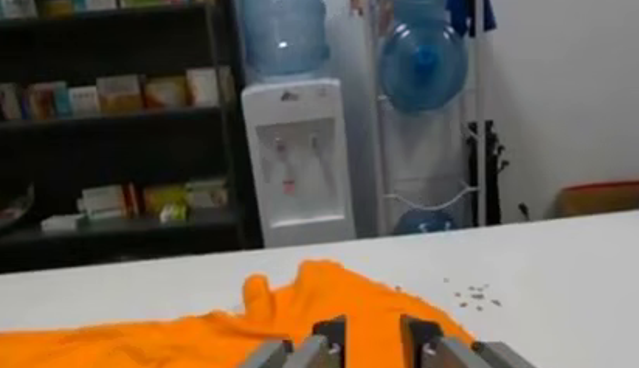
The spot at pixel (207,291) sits 52 centimeters from the camera.
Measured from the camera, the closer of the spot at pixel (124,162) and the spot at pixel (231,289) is the spot at pixel (231,289).
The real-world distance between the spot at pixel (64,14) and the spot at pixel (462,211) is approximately 147 centimeters.
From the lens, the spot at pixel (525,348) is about 37 centimeters away.
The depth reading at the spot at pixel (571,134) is 193 centimeters.
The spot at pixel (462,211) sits 182 centimeters from the camera.
